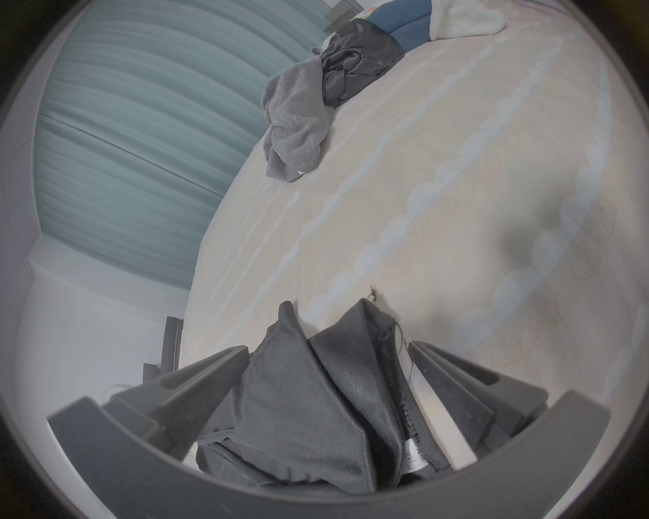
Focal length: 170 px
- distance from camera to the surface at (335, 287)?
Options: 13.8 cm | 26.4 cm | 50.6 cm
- 13.8 cm
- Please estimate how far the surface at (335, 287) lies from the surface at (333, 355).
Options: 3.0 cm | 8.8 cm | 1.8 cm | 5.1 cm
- 5.1 cm
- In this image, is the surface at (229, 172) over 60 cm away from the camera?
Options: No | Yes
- Yes
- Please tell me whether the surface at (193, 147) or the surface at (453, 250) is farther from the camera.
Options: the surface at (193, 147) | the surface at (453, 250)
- the surface at (193, 147)
